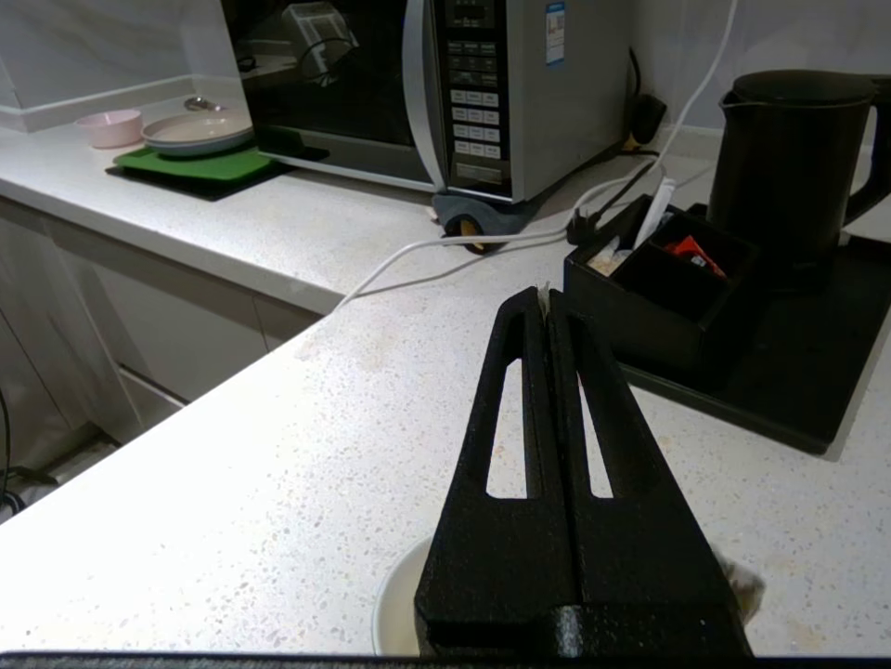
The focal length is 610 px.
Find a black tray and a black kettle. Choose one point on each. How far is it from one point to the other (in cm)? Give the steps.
Black tray: at (781, 396), depth: about 46.7 cm
Black kettle: at (784, 205), depth: about 55.2 cm
Difference in the image plane: about 17.3 cm
Depth difference = 55.2 - 46.7 = 8.5 cm
Distance = sqrt(difference in the image plane^2 + depth difference^2) = sqrt(17.3^2 + 8.5^2) = 19.3 cm
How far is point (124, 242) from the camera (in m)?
0.916
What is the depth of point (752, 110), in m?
0.525
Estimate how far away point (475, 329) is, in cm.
57.0
